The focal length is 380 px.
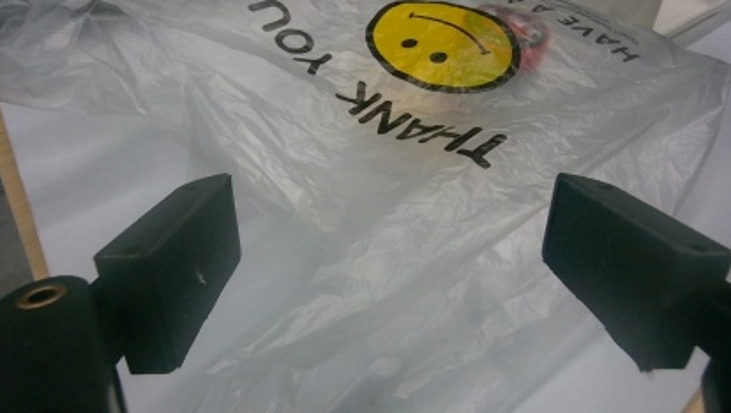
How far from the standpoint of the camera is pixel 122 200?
25.0 cm

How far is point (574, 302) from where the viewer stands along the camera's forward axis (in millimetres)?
228

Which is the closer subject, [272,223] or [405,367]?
[405,367]

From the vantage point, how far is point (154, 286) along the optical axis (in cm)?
6.6

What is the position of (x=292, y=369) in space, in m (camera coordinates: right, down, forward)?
(-0.037, 0.083, 0.194)

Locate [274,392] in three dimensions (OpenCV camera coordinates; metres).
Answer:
(-0.044, 0.091, 0.187)

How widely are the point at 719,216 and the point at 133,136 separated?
44.1cm

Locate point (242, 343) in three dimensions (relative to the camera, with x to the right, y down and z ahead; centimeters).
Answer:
(-6.4, 7.2, 20.0)

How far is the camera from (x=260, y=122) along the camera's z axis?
0.232m

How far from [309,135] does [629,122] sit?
181mm

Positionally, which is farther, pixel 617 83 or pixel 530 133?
pixel 617 83

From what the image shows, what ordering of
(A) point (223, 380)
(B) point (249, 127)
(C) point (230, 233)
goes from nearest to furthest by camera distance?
(C) point (230, 233) < (A) point (223, 380) < (B) point (249, 127)

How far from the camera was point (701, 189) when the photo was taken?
29.7 cm

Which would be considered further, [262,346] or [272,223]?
[272,223]

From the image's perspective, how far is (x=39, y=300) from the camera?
6.3 centimetres

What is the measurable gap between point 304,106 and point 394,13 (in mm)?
120

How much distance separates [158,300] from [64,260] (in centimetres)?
20.9

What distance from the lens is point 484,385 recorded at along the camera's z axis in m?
0.197

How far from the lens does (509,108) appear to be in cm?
23.2

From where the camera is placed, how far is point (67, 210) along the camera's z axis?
24.3 cm

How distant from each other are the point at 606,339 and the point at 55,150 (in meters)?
0.381

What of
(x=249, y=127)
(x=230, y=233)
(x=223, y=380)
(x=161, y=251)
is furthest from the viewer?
(x=249, y=127)

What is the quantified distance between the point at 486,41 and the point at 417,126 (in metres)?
0.090
